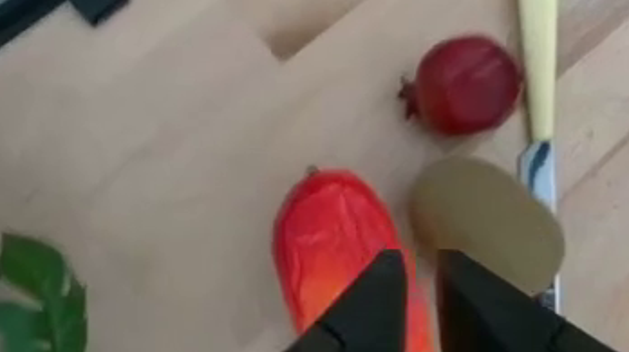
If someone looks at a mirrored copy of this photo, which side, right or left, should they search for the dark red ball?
Left.
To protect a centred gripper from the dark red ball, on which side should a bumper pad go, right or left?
Right.
